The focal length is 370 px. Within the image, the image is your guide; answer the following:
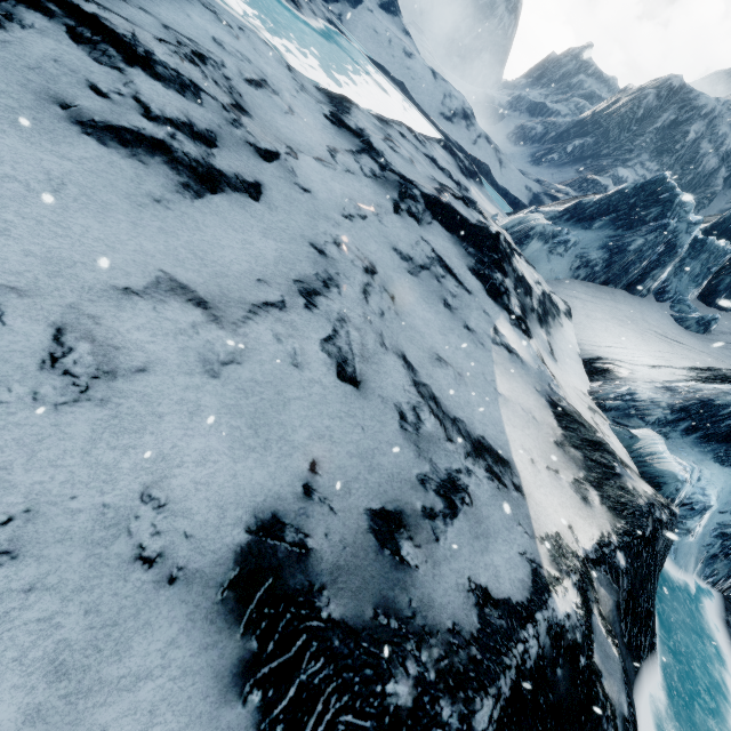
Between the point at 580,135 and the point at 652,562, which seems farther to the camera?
the point at 580,135

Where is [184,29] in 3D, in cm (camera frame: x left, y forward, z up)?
(422, 852, 784)

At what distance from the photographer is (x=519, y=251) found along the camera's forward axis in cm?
1805

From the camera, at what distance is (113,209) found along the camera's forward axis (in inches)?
177

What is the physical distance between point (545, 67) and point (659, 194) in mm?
82874

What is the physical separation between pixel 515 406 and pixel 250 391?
20.7ft

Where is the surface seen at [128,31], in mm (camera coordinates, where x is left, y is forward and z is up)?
(3949, 6090, 5566)

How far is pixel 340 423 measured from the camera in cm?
462

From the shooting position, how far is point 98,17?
579cm

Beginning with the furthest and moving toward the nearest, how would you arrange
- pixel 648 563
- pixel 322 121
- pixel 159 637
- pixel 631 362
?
pixel 631 362 > pixel 322 121 > pixel 648 563 > pixel 159 637

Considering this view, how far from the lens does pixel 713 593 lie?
34.6 ft

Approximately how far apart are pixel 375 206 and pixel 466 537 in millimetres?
8448

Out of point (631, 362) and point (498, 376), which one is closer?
point (498, 376)

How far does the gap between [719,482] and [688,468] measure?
143cm

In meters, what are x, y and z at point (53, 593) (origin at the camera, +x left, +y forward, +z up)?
(2.07, 2.42, -1.51)

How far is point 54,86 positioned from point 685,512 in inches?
639

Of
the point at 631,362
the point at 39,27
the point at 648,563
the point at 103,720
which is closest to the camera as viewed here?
the point at 103,720

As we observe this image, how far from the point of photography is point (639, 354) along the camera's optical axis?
635 inches

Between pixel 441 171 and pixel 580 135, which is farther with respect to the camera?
pixel 580 135

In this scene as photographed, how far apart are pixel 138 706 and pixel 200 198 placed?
592 cm

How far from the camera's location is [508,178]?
39562 millimetres

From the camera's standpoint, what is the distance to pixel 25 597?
7.66 ft

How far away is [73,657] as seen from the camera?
235cm
